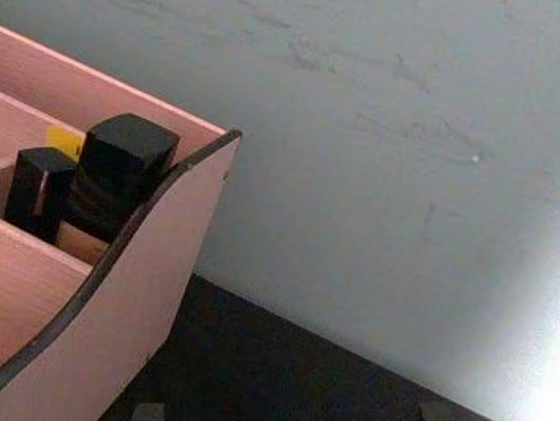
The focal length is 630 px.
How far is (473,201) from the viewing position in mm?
396

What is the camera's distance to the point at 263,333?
412 mm

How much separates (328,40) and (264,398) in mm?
218

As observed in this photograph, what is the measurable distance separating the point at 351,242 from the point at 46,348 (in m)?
0.26

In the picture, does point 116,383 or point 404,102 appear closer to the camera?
point 116,383

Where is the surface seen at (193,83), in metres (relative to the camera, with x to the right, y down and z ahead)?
(-0.058, -0.085, 0.416)

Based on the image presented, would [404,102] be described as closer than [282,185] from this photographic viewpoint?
Yes

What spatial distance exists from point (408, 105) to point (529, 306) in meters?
0.15

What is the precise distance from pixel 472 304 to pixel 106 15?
12.29 inches

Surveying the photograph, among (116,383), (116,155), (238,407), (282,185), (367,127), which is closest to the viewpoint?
(116,155)

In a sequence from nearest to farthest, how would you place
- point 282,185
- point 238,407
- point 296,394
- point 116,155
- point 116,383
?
point 116,155
point 116,383
point 238,407
point 296,394
point 282,185

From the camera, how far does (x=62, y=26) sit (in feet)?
1.40

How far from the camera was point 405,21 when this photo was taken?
0.37m

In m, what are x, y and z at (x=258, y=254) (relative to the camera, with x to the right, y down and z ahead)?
(-0.016, 0.031, 0.447)

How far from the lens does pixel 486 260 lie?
1.336 ft

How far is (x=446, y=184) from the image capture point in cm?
39.7

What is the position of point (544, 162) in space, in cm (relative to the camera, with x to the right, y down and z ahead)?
(15.8, -2.9, 37.7)

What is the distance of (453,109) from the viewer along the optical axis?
381mm

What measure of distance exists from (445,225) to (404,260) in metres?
0.04

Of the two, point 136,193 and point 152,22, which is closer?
point 136,193

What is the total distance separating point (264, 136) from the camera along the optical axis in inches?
16.40

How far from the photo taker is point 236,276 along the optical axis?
1.504ft

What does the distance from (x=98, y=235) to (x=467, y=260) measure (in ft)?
0.84
